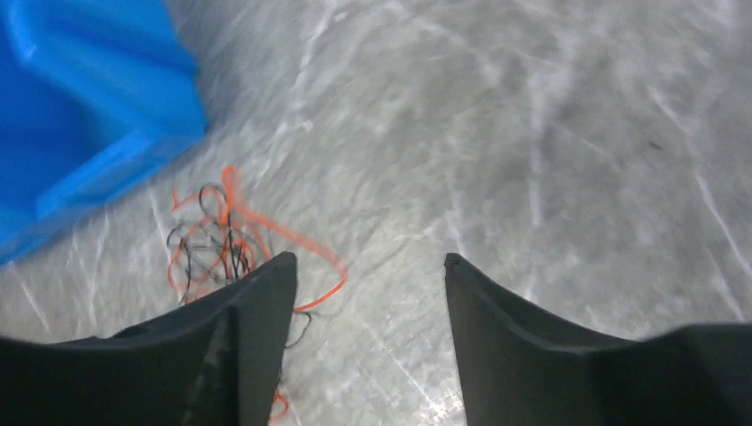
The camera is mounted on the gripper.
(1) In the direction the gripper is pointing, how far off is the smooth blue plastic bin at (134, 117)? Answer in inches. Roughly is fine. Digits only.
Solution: 4
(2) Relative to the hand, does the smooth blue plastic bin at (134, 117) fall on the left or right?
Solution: left
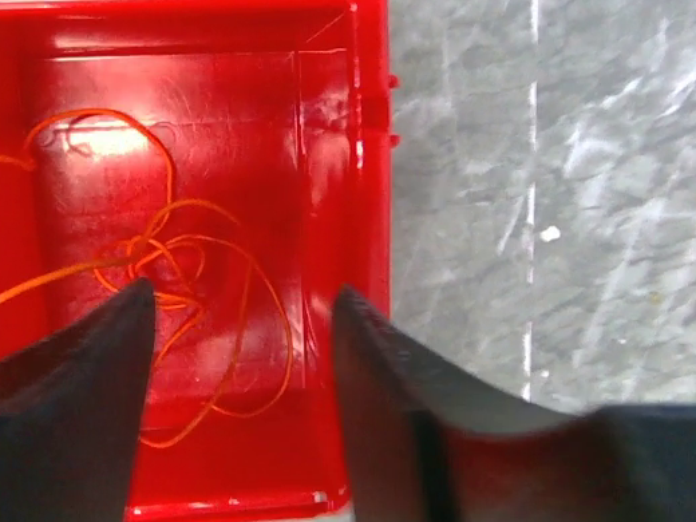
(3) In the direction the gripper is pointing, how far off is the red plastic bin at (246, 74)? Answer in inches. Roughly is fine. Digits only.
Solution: 4
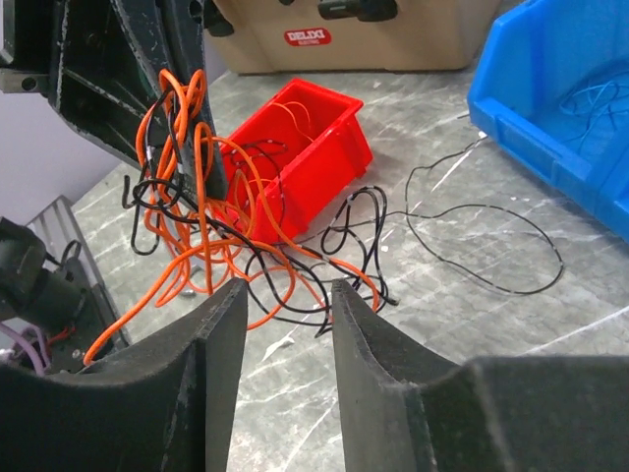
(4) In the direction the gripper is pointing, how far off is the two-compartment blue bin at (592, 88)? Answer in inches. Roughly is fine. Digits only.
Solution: 11
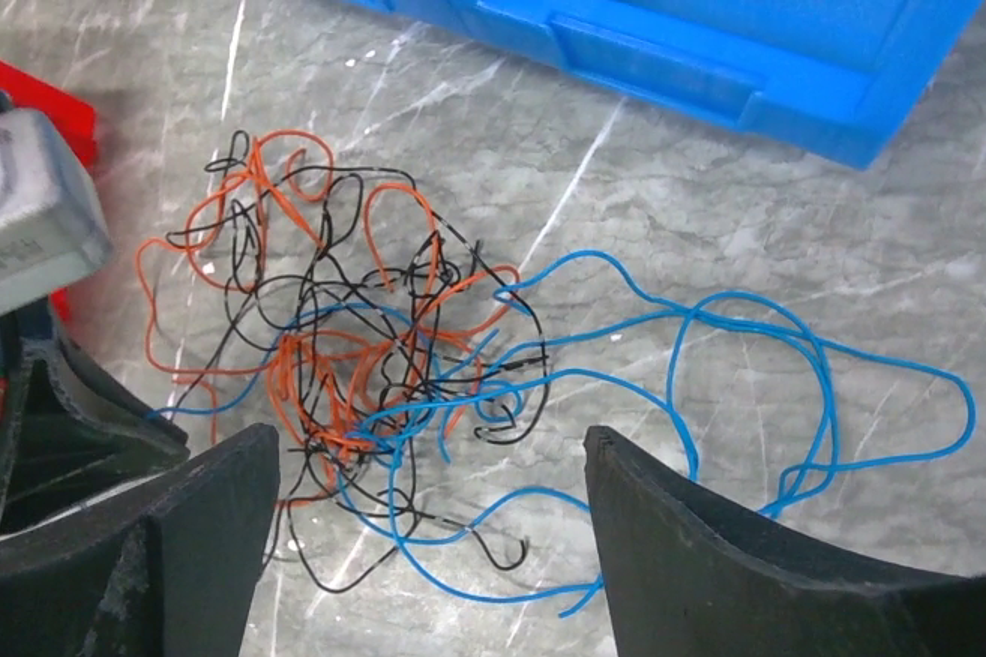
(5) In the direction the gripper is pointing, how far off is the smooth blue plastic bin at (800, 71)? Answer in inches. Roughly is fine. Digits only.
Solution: 4
